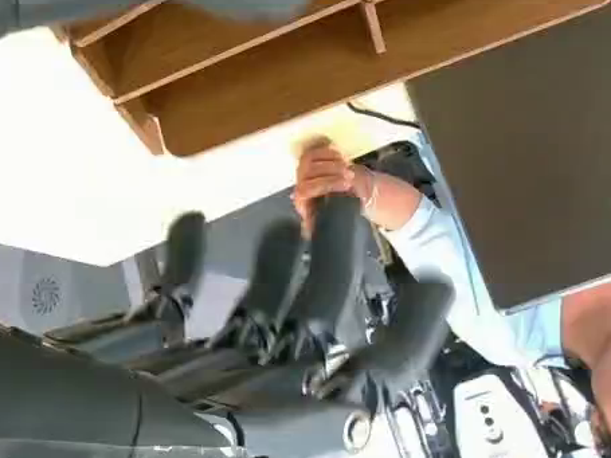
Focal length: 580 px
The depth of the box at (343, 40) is 9in.
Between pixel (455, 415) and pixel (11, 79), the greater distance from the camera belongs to pixel (455, 415).
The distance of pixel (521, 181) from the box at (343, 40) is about 5in.
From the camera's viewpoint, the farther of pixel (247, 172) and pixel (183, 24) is pixel (247, 172).
